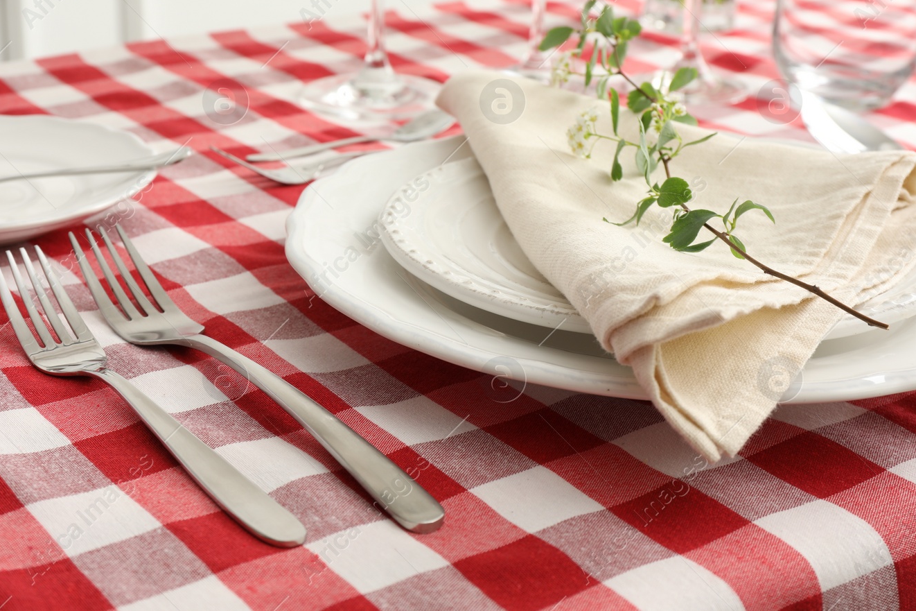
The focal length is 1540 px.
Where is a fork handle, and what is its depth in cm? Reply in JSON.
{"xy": [339, 442], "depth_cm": 50.8}
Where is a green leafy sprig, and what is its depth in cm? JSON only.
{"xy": [650, 137], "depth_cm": 65.9}
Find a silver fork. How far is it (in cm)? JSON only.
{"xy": [278, 389], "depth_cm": 53.2}
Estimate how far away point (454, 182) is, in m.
0.659
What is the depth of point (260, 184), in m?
0.753
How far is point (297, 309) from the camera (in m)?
0.611
